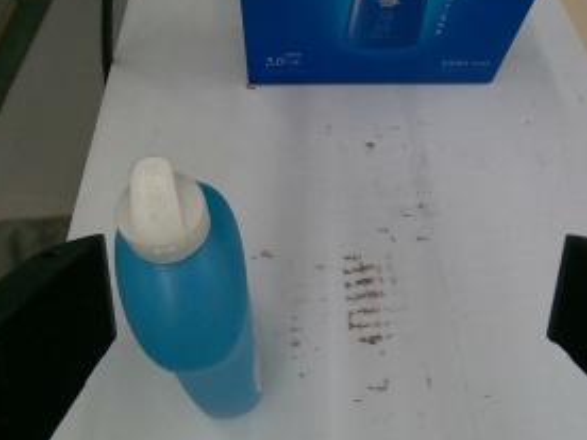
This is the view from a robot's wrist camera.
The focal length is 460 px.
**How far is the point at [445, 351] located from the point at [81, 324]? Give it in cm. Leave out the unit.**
29.9

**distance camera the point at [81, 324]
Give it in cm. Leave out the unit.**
7.9

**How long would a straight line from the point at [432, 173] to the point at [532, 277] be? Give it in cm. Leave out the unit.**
11.8

